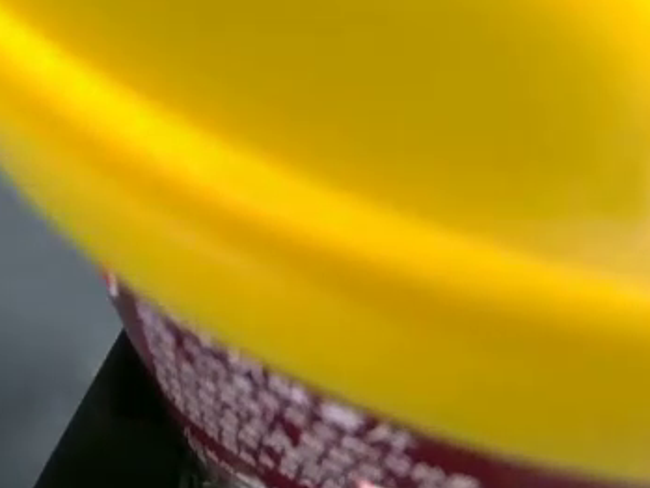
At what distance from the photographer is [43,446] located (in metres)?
0.19

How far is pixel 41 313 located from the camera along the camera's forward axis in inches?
8.48

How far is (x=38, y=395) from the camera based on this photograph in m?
0.20

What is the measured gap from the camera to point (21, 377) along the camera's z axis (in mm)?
200

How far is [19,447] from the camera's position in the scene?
7.45 inches
